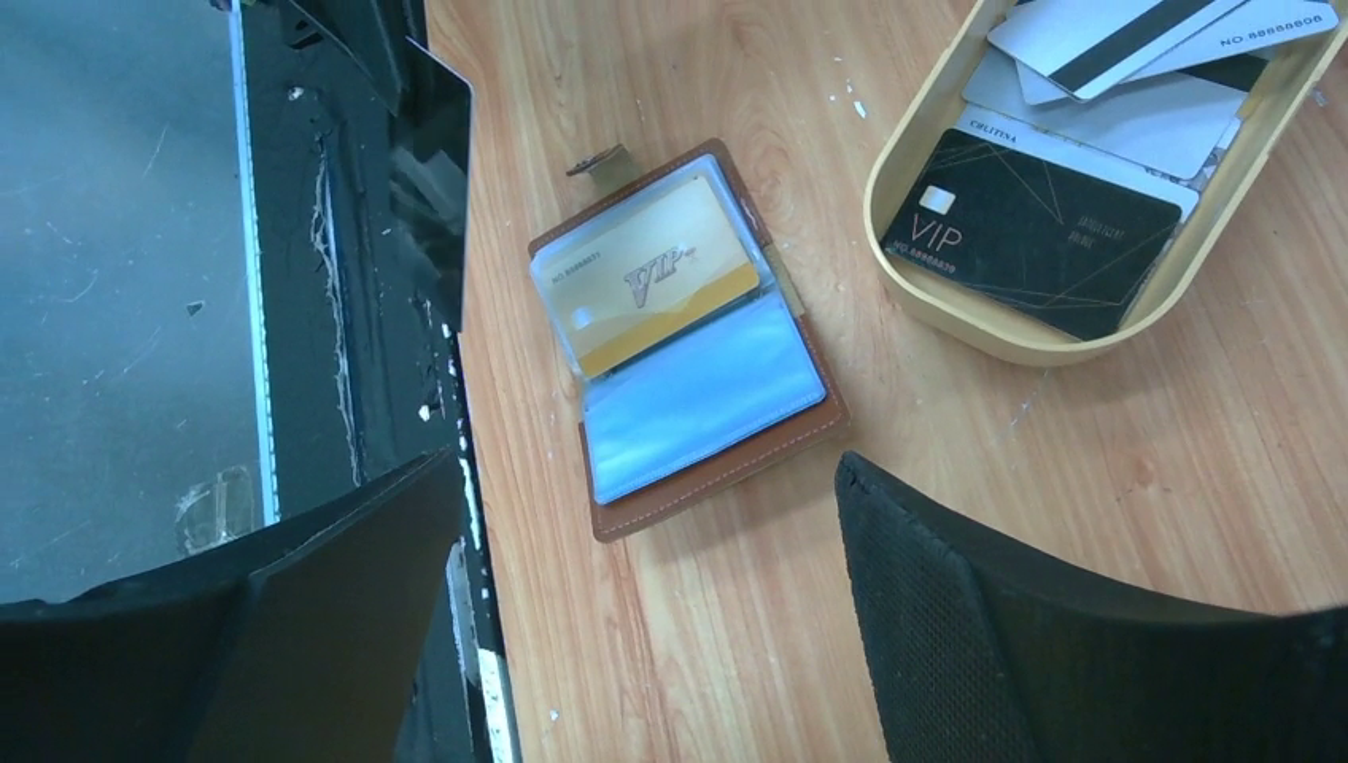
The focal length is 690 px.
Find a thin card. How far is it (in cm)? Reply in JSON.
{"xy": [1083, 40], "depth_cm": 24.0}
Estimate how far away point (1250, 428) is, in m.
0.224
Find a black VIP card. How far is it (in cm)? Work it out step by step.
Pixel: (1027, 229)
Opposite edges: (919, 180), (1143, 278)
Span in pixels = sqrt((1143 - 919)**2 + (278 - 180)**2) = 244 px
Real span ~ 8.4 cm
Depth = focal length * real span / span in pixels = 690 * 8.4 / 244 = 23.8 cm
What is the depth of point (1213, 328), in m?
0.233
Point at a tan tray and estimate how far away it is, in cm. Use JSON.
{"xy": [933, 112], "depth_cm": 25.2}
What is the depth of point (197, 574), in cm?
8.0
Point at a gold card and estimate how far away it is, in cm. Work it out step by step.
Pixel: (662, 269)
Opposite edges: (562, 324), (733, 226)
Span in pixels = sqrt((733 - 562)**2 + (324 - 226)**2) = 197 px
Real span ~ 8.5 cm
Depth = focal length * real span / span in pixels = 690 * 8.5 / 197 = 29.8 cm
